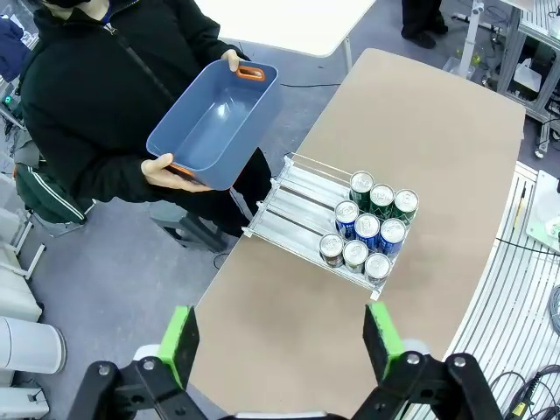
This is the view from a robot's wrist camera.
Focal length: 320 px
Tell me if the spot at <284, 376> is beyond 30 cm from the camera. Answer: yep
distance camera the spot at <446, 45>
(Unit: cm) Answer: about 200.1 cm
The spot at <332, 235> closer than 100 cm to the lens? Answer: yep
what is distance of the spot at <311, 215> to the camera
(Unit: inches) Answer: about 31.7 in
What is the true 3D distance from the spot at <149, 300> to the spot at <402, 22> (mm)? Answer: about 2690 mm
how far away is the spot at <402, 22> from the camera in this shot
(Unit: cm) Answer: about 198.9 cm
